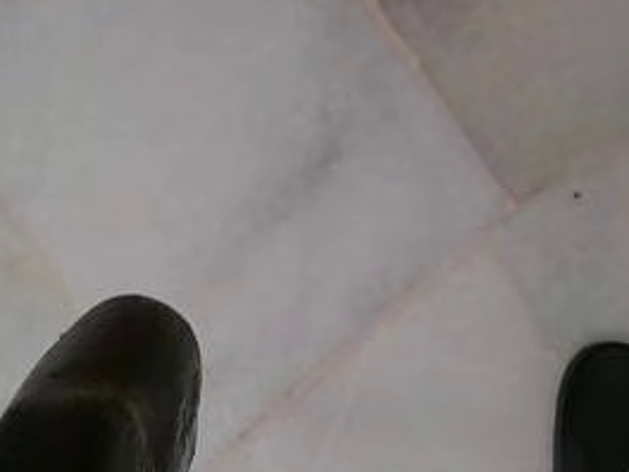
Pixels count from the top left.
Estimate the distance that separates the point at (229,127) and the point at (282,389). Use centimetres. approximately 17.8 cm
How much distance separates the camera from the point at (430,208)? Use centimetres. approximately 63.2 cm
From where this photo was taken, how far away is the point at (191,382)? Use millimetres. approximately 101 mm
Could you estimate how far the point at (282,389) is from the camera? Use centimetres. approximately 63.4 cm
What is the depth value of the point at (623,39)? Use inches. approximately 24.6 in
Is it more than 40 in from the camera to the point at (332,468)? nope
